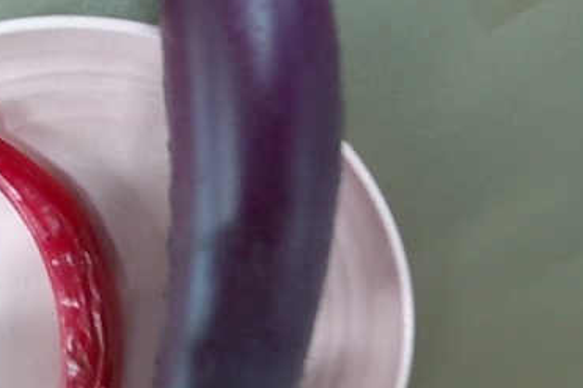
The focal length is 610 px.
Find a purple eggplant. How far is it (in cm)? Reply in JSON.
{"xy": [249, 36], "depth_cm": 12.4}
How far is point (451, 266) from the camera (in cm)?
21.5
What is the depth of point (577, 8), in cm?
19.6
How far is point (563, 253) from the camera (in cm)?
21.9
